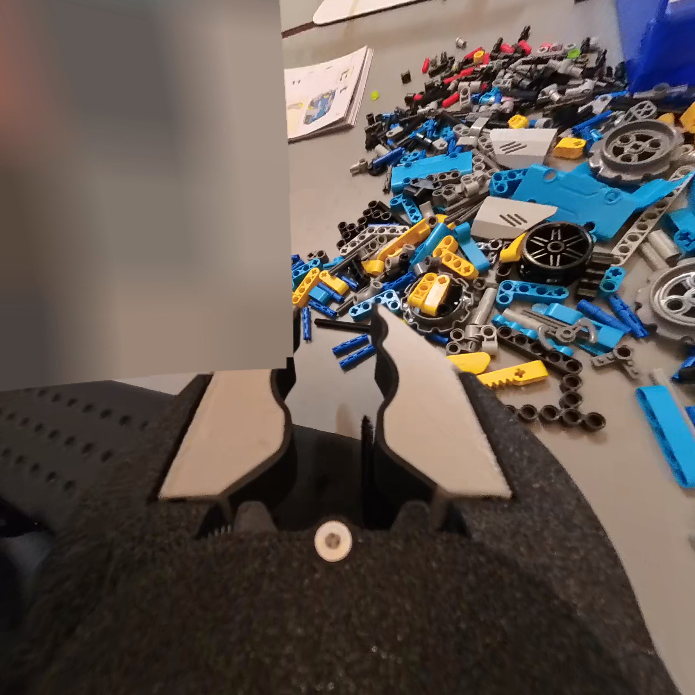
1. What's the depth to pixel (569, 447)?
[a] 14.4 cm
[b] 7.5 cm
a
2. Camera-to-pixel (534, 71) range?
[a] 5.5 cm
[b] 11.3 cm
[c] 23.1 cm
c
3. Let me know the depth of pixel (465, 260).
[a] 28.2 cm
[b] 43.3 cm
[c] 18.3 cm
c
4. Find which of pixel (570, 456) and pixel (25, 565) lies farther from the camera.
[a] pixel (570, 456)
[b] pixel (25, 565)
b
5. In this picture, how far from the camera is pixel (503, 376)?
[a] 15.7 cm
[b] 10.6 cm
a
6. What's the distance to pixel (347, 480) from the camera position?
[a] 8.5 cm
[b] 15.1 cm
b
